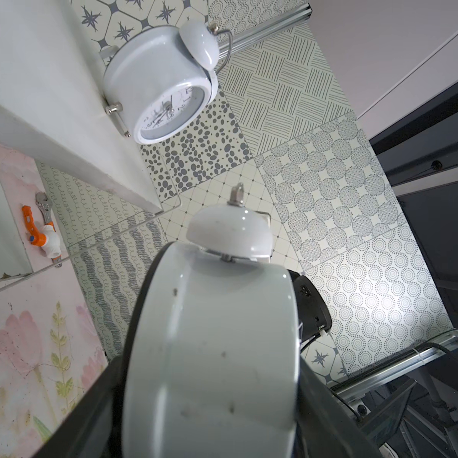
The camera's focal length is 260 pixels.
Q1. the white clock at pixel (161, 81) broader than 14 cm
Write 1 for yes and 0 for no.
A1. 0

